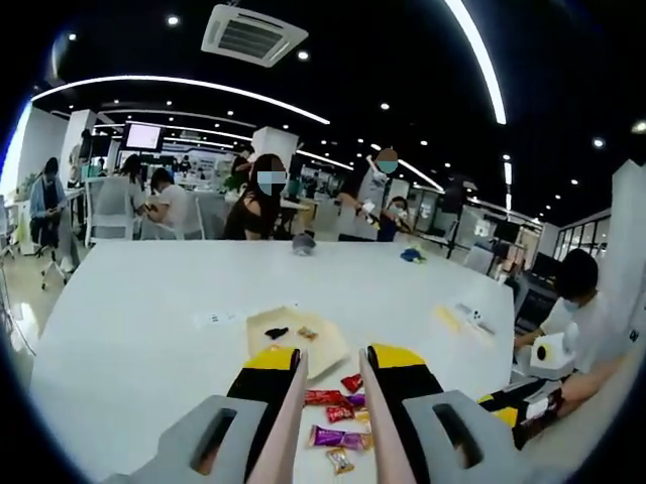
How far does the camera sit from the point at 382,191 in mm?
1674

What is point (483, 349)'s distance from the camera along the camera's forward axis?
47.6cm

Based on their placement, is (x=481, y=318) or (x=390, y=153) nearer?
(x=481, y=318)

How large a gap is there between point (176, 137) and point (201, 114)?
110.9cm

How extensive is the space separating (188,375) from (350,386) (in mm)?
285

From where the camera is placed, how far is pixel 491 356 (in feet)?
1.440

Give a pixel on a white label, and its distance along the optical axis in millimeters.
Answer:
(215,319), 419 millimeters

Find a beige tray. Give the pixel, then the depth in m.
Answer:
(321, 355), 0.398 m

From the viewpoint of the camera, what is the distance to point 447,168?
4.817m

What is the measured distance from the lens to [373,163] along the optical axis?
1.593m

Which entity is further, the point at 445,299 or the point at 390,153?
the point at 390,153

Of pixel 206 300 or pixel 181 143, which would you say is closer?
pixel 206 300

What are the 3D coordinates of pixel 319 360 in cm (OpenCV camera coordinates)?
(-1.9, 22.1, 38.2)

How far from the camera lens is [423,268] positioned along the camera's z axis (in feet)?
4.054

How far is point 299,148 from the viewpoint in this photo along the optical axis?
215.34 inches

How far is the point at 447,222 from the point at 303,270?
218.87 inches

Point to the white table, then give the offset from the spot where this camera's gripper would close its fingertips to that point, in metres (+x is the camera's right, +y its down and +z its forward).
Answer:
[151,323], offset (-0.379, 0.111, 0.197)

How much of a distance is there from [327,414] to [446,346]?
1.333 feet

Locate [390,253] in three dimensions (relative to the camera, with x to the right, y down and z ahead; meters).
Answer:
(0.424, 0.036, 1.450)

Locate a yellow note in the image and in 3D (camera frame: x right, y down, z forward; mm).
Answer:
(447, 319), at (420, 251, 647)

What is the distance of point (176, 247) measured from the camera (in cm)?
72.0
